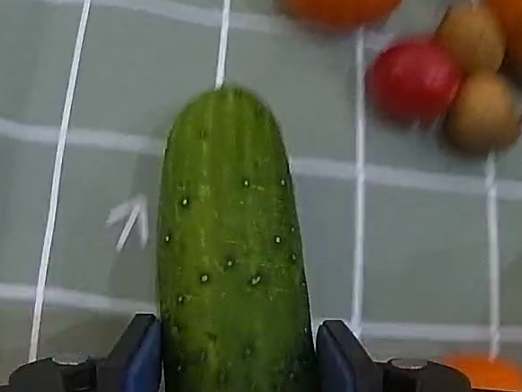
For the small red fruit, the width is 3 cm.
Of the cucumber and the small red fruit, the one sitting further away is the small red fruit.
